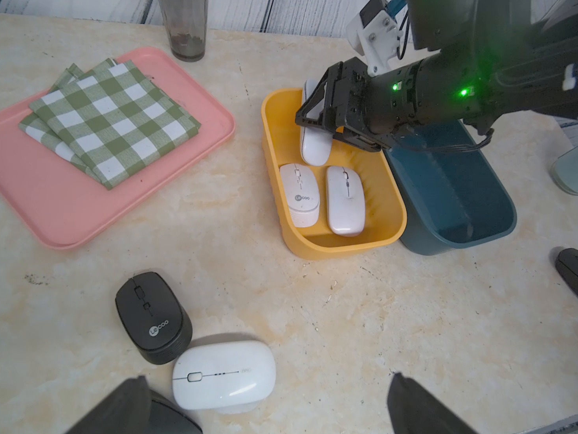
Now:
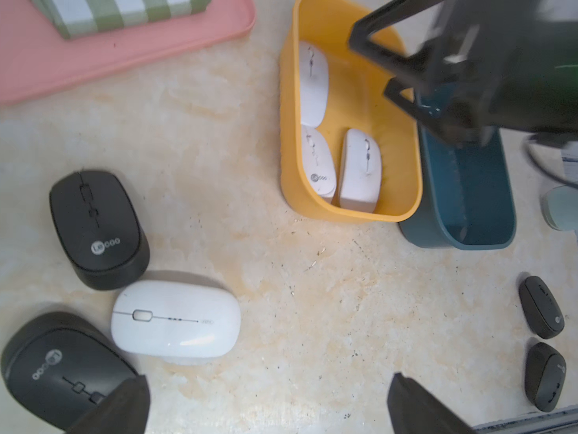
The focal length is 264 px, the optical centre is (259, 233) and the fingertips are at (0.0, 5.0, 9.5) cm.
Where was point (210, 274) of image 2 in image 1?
[242, 330]
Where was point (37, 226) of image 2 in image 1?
[109, 326]
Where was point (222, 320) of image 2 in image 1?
[259, 365]
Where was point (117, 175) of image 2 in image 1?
[158, 272]
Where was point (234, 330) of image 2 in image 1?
[271, 373]
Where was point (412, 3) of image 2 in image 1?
[319, 91]
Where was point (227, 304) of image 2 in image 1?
[260, 352]
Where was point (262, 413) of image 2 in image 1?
out of view
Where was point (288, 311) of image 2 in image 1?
[316, 346]
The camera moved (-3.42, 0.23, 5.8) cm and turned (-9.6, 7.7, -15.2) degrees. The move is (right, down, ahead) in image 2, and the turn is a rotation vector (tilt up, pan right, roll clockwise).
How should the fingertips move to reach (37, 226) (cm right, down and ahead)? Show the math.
Same point in image 1: (109, 326)
Lens distortion: small, but non-square pixels can throw off triangulation
Estimated depth ≈ 21.4 cm
Right of the camera = (x − centre x) × depth ÷ focal length = (37 − 259) × 21.4 ÷ 264 = -18.0 cm
Down from the camera = (y − centre y) × depth ÷ focal length = (226 − 233) × 21.4 ÷ 264 = -0.6 cm
Offset = (right, down, depth) − fingertips = (-18.0, -0.6, 21.4) − (0.0, 5.0, 9.5) = (-18.0, -5.6, 11.9) cm
Is that point where the fingertips would close? no
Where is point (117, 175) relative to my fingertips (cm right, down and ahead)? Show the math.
Same point in image 1: (158, 272)
Lens distortion: small, but non-square pixels can throw off triangulation
Estimated depth ≈ 24.1 cm
Right of the camera ≈ -13.0 cm
Down from the camera ≈ -5.0 cm
Offset = (right, down, depth) − fingertips = (-13.0, -5.0, 24.1) − (0.0, 5.0, 9.5) = (-13.0, -10.0, 14.6) cm
Is that point where the fingertips would close? no
